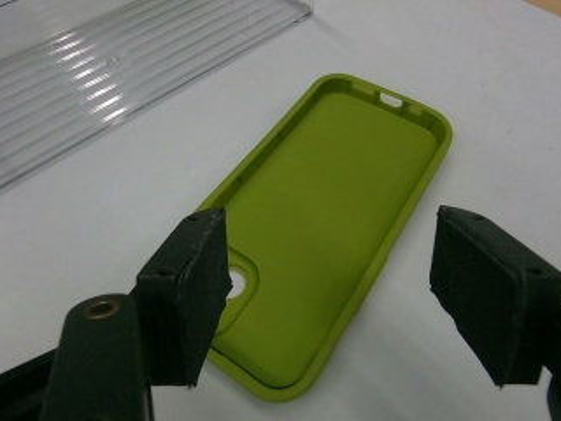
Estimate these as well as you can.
the green case grip opening - 8 cm
range to the green case - 17 cm
